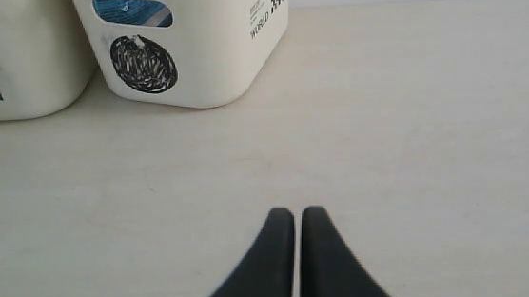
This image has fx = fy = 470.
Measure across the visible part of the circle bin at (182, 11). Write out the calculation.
Real span ≈ 24.0 cm
Edge pixels: (75, 7), (287, 7)
Apparent span = 287 - 75 = 212 px
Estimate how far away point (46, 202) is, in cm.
37.6
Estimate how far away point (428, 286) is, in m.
0.302
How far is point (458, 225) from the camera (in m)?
0.341
